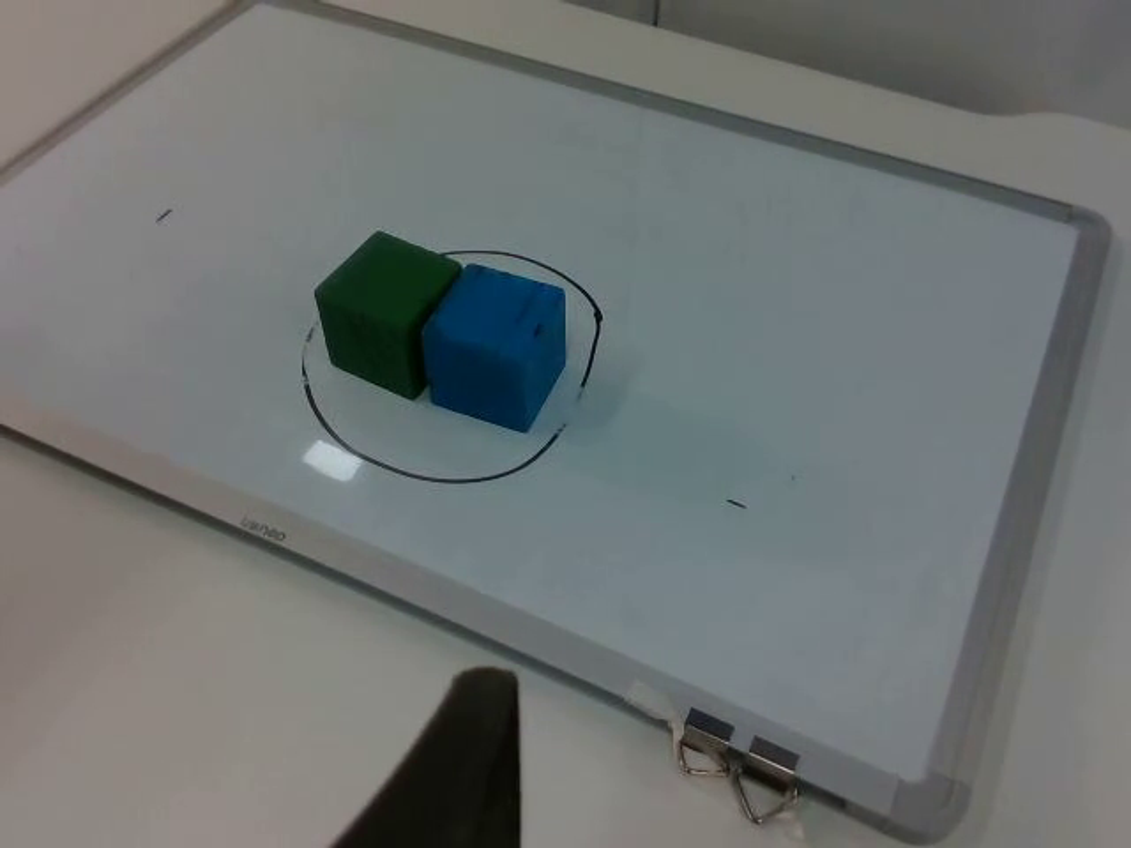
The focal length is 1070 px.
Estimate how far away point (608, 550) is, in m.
0.456
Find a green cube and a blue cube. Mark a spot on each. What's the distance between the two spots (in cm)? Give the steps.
Green cube: pixel (386, 310), depth ≈ 47.7 cm
Blue cube: pixel (497, 347), depth ≈ 46.1 cm
Difference in the image plane ≈ 5.3 cm
Depth difference = 47.7 - 46.1 = 1.6 cm
Straight-line distance = √(difference in the image plane² + depth difference²) = √(5.3² + 1.6²) = 5.5 cm
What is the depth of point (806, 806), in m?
0.393
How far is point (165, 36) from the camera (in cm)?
72.7
